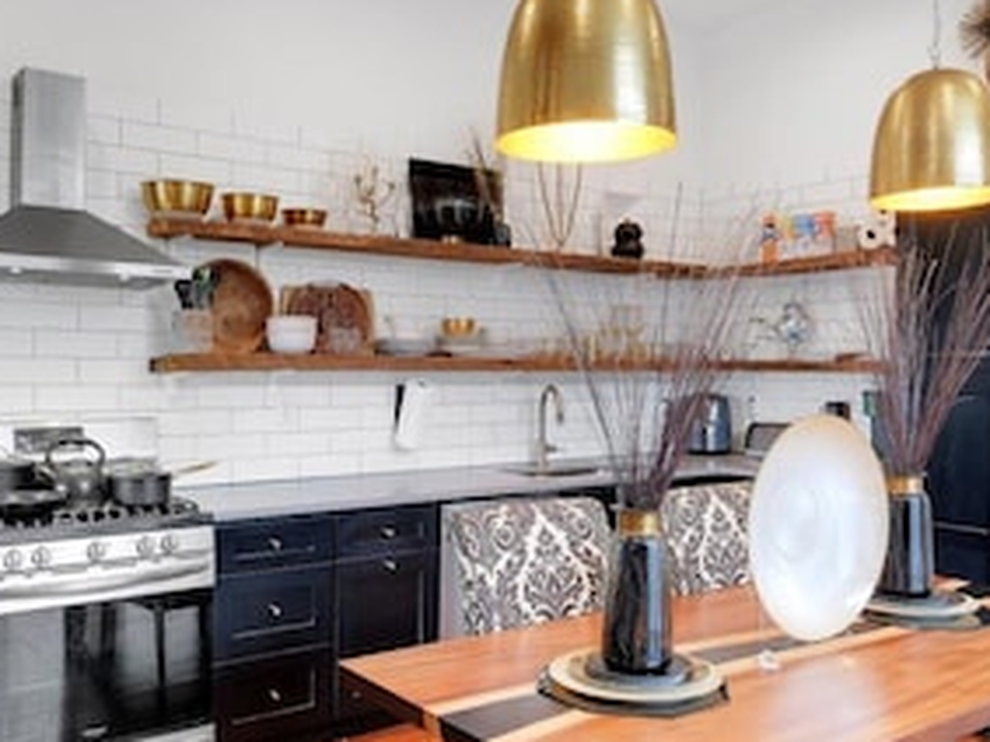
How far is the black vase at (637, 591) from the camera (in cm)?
166.3
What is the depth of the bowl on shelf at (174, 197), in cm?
351.8
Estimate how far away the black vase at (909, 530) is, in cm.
226.6
